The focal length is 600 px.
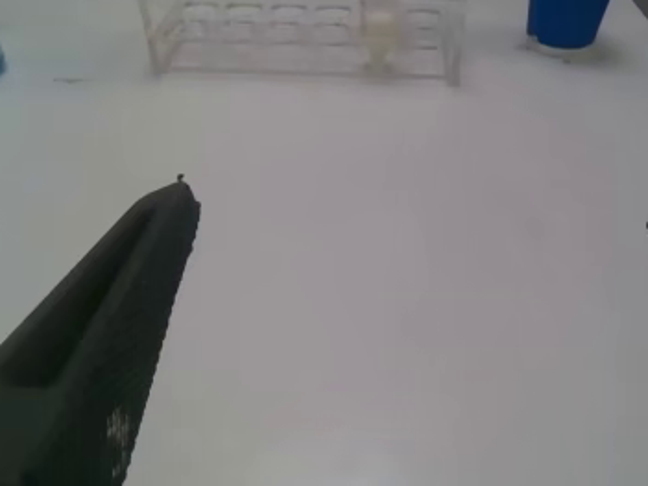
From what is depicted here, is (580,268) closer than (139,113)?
Yes

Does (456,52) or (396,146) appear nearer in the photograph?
(396,146)

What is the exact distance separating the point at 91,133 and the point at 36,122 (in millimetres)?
44

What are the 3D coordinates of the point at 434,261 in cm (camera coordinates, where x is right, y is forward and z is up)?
(5.9, 31.4, -1.0)

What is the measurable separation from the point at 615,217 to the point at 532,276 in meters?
0.08

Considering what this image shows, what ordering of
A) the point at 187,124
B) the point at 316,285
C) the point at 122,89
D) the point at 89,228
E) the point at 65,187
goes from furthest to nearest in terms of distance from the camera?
the point at 122,89 → the point at 187,124 → the point at 65,187 → the point at 89,228 → the point at 316,285

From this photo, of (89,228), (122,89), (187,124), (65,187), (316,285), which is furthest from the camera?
(122,89)

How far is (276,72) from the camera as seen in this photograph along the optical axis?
47.3cm

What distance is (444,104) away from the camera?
1.429 ft

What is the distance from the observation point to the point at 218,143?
0.41 metres

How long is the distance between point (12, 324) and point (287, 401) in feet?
0.46

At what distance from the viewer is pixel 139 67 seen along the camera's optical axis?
1.592 ft

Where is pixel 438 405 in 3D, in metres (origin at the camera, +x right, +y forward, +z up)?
(0.049, 0.251, -0.069)

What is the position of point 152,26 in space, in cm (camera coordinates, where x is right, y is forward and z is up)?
(-12.8, 45.8, 16.2)

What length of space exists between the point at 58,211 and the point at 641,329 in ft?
1.05

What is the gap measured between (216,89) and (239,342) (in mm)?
243

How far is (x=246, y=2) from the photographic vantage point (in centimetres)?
44.4

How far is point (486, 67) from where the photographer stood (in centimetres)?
47.6

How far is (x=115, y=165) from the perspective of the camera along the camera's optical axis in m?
0.39

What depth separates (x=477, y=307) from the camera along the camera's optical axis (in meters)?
0.29

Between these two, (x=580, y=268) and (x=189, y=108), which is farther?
(x=189, y=108)

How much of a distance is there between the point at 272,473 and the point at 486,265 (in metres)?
0.15

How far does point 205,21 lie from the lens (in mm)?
471
